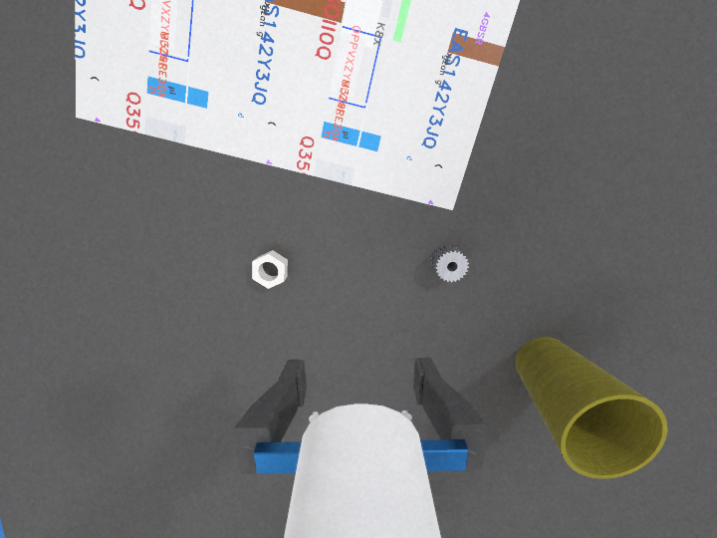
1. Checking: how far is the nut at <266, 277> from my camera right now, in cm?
28.5
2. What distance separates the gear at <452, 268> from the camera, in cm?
27.4
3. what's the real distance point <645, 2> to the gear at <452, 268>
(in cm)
22.1
